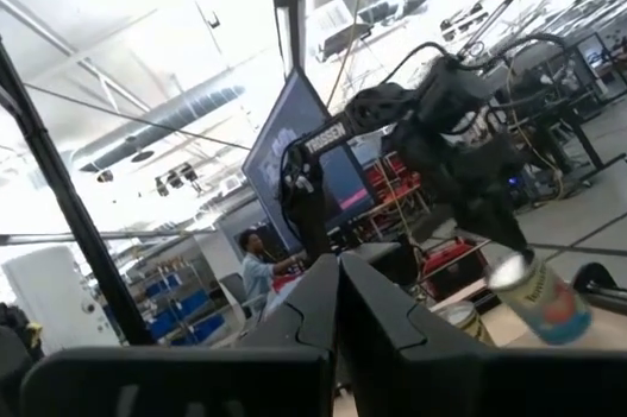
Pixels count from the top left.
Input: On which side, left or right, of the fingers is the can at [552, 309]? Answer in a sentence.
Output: Measured against the claw, the can at [552, 309] lies right.
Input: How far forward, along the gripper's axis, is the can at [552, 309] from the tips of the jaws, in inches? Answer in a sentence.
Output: In the pointing direction, the distance still to close between the jaws and the can at [552, 309] is 10.6 inches.
